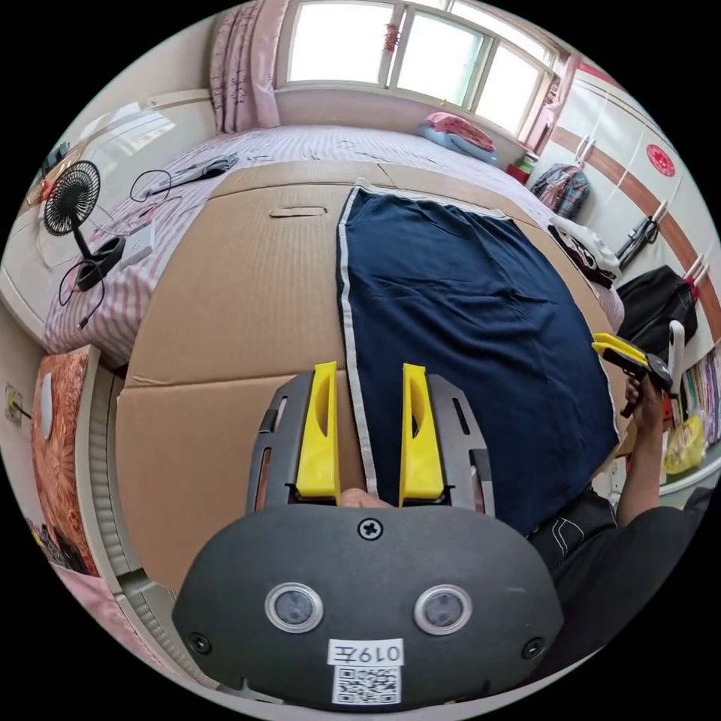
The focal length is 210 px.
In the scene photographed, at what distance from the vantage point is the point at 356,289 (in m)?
0.324

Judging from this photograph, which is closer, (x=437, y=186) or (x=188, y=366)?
(x=188, y=366)

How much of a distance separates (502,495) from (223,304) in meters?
0.526

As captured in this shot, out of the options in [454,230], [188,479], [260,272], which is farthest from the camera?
[454,230]

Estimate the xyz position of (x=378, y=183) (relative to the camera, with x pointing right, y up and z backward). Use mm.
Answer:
(52, 622, -564)

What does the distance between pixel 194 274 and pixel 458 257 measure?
56.5 centimetres

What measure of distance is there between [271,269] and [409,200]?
0.448 meters

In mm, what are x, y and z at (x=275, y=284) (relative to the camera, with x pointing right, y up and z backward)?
(-149, 137, -323)

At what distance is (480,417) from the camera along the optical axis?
0.274m

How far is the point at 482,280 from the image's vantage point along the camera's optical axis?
1.290 feet

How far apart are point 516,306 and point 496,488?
1.184ft

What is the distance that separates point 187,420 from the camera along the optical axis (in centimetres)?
21.8

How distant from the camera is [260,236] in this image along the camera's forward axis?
37.8 centimetres

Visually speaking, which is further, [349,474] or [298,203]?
[298,203]

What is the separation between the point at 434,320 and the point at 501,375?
0.477ft

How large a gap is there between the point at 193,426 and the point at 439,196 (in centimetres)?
93.4

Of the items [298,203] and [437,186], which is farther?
[437,186]

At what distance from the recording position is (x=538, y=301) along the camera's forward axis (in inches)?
16.29

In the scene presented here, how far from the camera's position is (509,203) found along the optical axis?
0.791 m

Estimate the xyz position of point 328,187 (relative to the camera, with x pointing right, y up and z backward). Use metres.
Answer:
(-0.109, 0.550, -0.511)

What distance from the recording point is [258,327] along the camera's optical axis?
28.6cm

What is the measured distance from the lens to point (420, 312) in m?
0.330

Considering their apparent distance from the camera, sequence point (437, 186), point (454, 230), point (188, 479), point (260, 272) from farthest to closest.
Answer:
point (437, 186) → point (454, 230) → point (260, 272) → point (188, 479)
